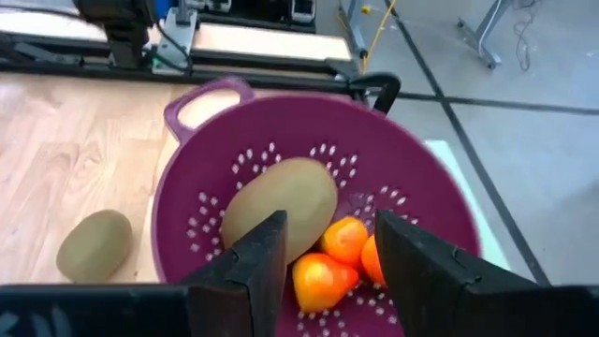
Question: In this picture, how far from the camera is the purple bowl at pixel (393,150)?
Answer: Its depth is about 7.2 inches.

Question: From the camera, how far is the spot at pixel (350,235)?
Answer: The depth is 6.4 inches.

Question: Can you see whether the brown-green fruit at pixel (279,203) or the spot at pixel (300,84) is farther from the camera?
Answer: The spot at pixel (300,84) is further away.

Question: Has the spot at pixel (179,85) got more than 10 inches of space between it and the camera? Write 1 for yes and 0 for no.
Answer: 1

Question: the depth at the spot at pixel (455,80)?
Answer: About 90.1 inches.

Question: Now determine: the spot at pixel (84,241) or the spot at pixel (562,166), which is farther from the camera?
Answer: The spot at pixel (562,166).

